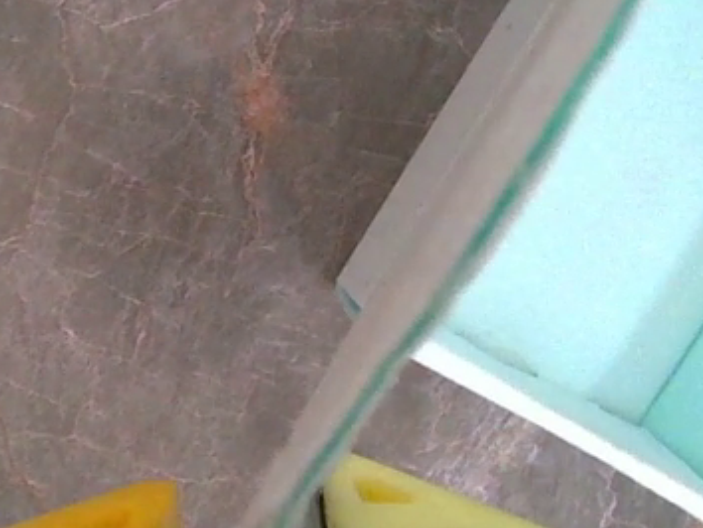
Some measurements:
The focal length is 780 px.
the spot at pixel (620, 98) depth value: 22.4 cm
depth at the spot at pixel (658, 141): 22.9 cm
the spot at pixel (94, 38) depth estimate: 19.3 cm
the spot at pixel (686, 137) camera range: 23.1 cm
the spot at pixel (261, 50) camera range: 20.3 cm
distance the spot at pixel (620, 98) to the spot at pixel (219, 255): 11.8 cm
camera range to the spot at pixel (660, 284): 23.8 cm
distance from camera to the spot at pixel (219, 255): 21.1 cm
